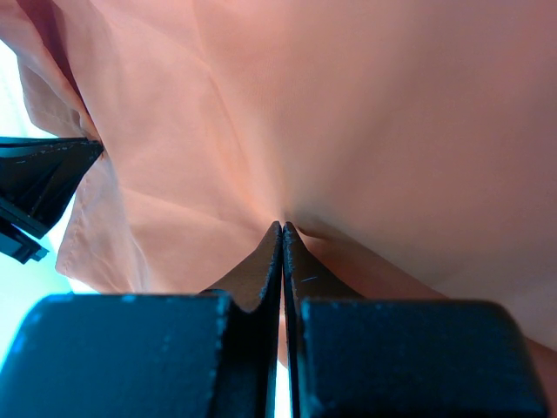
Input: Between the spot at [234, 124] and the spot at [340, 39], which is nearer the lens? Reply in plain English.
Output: I'd say the spot at [340, 39].
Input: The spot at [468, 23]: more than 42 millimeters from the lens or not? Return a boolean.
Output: true
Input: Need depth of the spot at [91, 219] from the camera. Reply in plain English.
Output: Its depth is about 288 millimeters.
